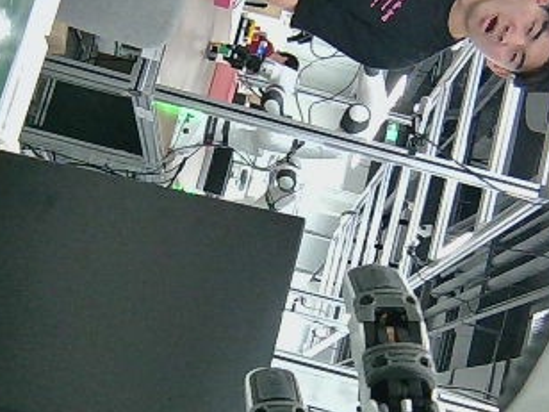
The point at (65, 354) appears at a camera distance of 65.4 centimeters.
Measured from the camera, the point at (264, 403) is 23.5 centimeters away.
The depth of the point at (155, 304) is 65.8 centimeters.
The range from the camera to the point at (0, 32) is 25.6 centimeters.
